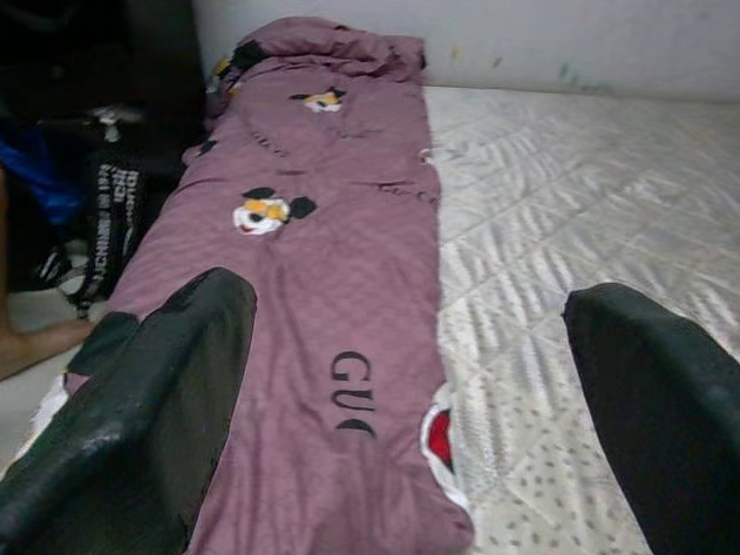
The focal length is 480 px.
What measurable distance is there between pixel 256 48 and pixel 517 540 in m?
1.169

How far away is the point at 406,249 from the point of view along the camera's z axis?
671mm

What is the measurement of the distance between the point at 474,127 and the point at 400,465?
0.862m

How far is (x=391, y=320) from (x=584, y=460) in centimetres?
24.1

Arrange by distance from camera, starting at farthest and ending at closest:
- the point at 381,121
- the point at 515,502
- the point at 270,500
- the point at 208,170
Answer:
the point at 381,121 > the point at 208,170 > the point at 515,502 > the point at 270,500

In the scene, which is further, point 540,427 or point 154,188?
point 154,188

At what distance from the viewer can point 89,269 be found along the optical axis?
3.496ft

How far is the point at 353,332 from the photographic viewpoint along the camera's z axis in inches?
21.28

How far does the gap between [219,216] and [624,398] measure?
71.1 centimetres

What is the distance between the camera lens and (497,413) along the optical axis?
50.5 cm

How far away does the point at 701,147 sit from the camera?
106.4cm

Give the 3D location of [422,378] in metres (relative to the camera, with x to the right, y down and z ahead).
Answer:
(0.054, 0.103, 0.491)

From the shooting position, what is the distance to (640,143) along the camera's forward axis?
3.480 feet

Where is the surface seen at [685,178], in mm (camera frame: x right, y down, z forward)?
(620, -194, 939)

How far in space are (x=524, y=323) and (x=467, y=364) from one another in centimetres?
10.8

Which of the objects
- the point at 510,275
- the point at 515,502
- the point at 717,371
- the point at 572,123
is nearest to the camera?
the point at 717,371

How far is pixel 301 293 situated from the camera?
1.944ft

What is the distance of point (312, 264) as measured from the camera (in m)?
0.638

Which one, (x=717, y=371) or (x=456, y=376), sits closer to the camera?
(x=717, y=371)

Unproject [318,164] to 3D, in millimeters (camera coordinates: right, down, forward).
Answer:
(-92, -199, 852)

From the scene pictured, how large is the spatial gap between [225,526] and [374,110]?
0.887m

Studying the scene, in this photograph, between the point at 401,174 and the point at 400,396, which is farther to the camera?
the point at 401,174

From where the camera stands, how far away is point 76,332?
103.6cm
